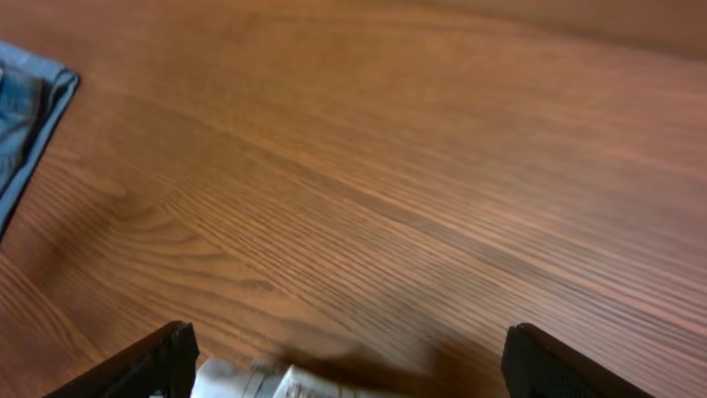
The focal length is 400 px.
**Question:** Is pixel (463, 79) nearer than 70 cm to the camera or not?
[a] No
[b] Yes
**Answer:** b

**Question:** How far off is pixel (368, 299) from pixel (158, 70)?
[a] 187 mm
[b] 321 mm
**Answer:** b

